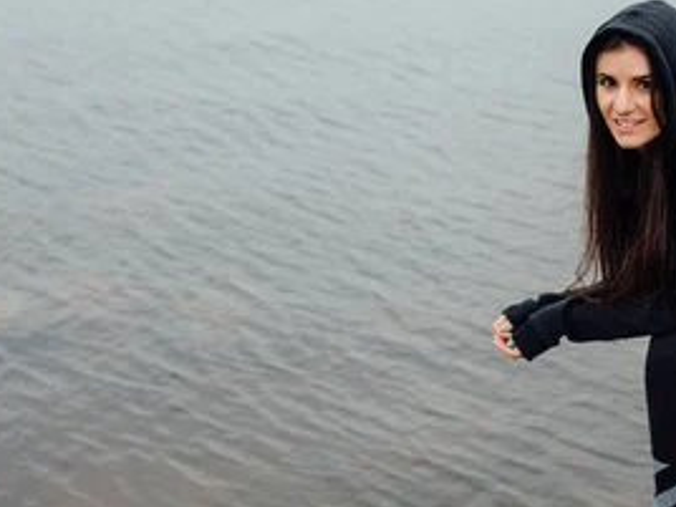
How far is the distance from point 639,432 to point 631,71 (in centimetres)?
625

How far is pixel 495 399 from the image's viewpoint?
11065 millimetres

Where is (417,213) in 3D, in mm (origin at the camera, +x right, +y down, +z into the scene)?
(753, -382, 15175)

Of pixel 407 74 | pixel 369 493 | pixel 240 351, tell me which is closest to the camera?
pixel 369 493

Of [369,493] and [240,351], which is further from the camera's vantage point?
[240,351]

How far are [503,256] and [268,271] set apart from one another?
81.5 inches

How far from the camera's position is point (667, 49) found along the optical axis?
4.60m

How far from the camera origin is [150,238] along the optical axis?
1473 cm

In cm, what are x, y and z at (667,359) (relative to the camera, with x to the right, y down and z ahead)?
(99, 32, 475)

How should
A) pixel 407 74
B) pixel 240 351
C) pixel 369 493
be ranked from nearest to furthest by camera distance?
pixel 369 493, pixel 240 351, pixel 407 74

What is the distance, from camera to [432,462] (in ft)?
33.4

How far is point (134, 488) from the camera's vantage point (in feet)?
33.3

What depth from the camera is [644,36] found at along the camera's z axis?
4562 mm

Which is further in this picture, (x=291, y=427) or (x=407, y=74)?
(x=407, y=74)

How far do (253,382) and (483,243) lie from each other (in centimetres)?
351

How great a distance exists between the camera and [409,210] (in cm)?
1527

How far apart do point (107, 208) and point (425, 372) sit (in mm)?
5025

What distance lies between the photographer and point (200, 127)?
60.4 ft

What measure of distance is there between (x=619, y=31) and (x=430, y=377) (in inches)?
280

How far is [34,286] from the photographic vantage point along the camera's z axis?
13.6 meters

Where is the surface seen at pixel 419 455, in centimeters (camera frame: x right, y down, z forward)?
(53, 130, 1030)

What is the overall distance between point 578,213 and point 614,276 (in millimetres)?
10220
